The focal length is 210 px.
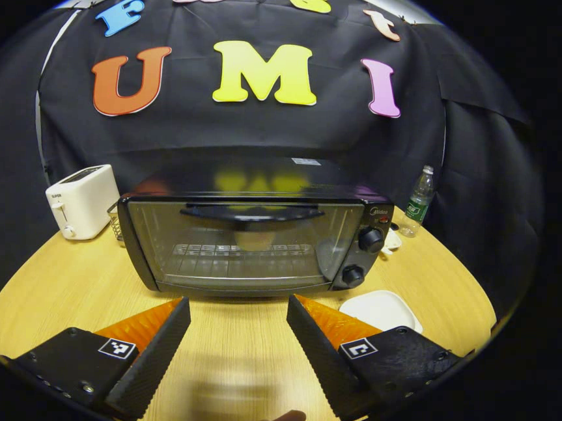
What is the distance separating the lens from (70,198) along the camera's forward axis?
10.09 inches

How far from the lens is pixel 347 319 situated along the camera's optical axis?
110 mm

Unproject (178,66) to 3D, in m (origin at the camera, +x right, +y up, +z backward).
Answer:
(-0.283, 0.510, -0.432)

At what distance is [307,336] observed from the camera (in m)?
0.104

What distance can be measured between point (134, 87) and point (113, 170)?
32.5 centimetres

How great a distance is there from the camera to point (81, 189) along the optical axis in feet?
0.911

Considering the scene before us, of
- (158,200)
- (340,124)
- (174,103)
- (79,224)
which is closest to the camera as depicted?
(158,200)

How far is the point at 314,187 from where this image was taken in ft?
0.745

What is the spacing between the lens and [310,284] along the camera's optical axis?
270mm

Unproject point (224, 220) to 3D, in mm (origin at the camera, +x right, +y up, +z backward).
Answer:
(-51, -10, -182)

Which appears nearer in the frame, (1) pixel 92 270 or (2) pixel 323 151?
(1) pixel 92 270

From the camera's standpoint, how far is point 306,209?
202 mm

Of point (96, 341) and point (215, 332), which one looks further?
point (215, 332)

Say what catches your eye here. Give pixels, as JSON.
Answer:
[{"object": "shut black glass-doored electric oven", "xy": [251, 241]}, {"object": "desk", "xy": [43, 286]}]

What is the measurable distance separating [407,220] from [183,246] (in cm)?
50.1

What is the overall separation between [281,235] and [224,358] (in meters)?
0.186

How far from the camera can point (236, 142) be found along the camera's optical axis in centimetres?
57.3

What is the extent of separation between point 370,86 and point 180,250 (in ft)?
2.621
